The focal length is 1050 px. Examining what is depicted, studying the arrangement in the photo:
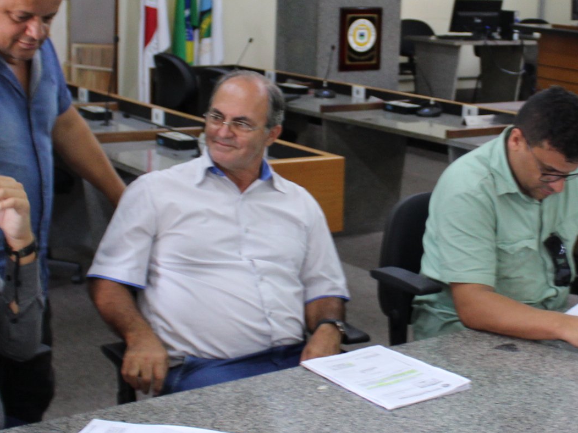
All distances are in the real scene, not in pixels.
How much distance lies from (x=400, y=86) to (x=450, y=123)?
17.1 feet

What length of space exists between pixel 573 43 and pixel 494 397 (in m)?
7.17

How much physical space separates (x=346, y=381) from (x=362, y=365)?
0.10 meters

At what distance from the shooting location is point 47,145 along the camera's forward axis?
255 centimetres

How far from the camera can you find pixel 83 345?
161 inches

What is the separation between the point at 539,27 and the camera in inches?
345

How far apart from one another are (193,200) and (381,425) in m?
0.85

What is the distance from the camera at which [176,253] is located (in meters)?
2.43

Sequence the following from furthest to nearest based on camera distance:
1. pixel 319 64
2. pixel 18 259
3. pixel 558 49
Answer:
pixel 558 49, pixel 319 64, pixel 18 259

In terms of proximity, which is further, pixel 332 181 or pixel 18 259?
pixel 332 181

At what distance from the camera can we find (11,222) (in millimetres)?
1914

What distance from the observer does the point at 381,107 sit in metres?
5.58

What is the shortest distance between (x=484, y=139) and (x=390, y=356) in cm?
268

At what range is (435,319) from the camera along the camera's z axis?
2599 millimetres

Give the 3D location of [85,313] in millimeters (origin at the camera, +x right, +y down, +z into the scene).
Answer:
(-834, 401, 4485)

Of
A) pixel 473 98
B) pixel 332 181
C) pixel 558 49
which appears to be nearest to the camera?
pixel 332 181

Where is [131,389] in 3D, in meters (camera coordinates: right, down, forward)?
(-0.33, 0.37, 2.31)

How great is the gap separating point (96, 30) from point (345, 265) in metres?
4.65

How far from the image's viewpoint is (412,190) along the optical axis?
6539mm

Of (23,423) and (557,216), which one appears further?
(557,216)

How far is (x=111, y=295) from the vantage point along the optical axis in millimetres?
2360

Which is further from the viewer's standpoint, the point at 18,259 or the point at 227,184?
the point at 227,184

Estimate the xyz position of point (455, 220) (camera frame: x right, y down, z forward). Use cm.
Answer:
(38, 1, 240)
